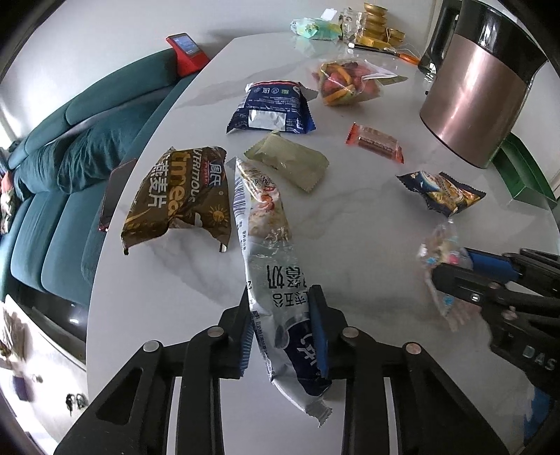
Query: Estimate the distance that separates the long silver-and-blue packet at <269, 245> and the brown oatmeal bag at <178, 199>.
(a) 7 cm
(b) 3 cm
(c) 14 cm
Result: (a) 7 cm
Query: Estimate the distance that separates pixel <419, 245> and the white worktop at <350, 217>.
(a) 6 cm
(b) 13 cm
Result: (a) 6 cm
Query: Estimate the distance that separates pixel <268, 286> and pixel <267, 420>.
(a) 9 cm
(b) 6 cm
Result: (a) 9 cm
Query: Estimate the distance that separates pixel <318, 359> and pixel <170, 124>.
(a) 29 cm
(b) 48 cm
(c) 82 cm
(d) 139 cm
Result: (a) 29 cm
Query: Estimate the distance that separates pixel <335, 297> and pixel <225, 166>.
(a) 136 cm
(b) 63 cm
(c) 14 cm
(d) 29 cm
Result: (c) 14 cm
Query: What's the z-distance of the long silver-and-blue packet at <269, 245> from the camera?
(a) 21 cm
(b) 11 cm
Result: (b) 11 cm
